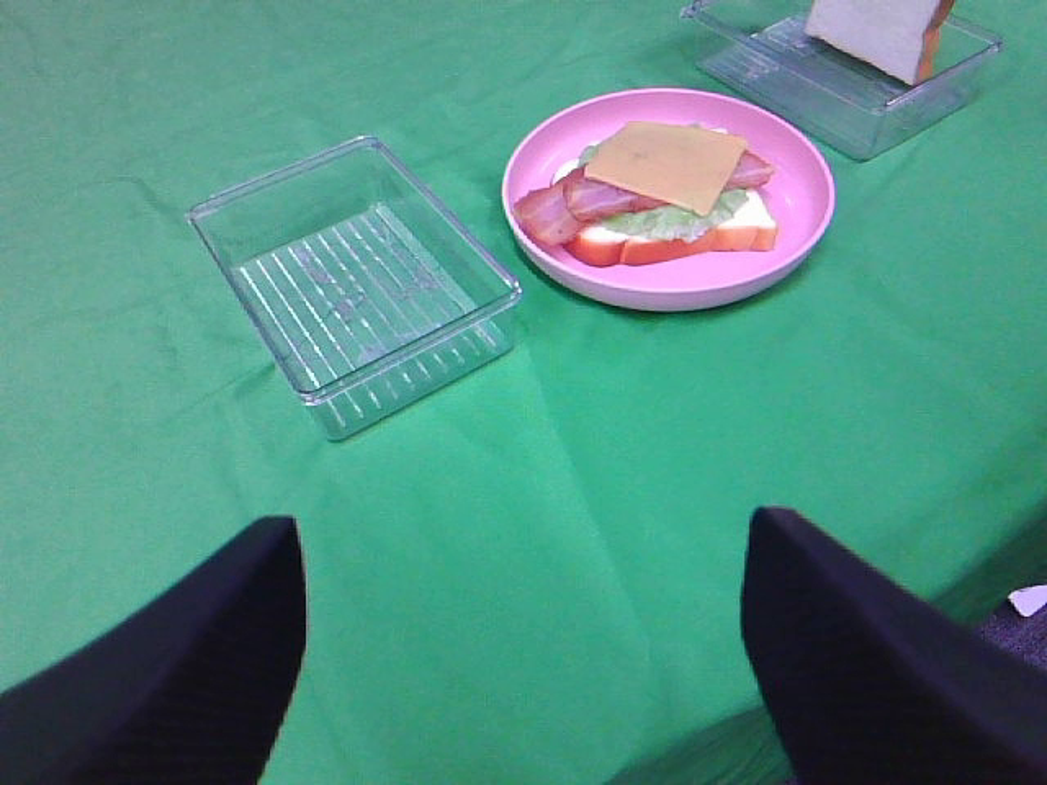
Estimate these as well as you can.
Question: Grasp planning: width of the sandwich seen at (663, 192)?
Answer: 15.7 cm

